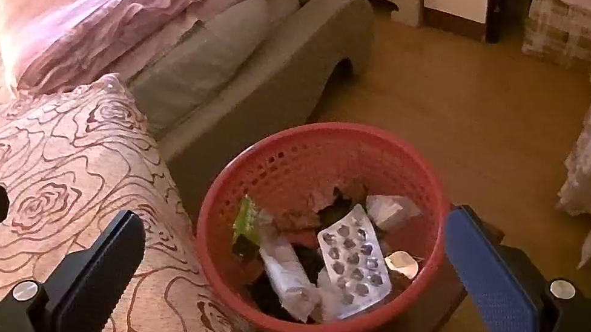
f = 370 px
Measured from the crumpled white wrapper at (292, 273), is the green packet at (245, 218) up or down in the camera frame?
Up.
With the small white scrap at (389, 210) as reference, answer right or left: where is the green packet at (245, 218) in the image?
Left.
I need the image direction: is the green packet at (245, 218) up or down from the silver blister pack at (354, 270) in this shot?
Up.
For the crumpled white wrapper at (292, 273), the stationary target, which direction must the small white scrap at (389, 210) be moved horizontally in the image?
Left.
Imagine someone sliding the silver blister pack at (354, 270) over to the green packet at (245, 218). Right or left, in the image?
Left.
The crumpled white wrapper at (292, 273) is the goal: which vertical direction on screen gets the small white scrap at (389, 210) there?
Down.
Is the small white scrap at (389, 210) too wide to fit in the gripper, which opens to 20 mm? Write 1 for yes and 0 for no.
1
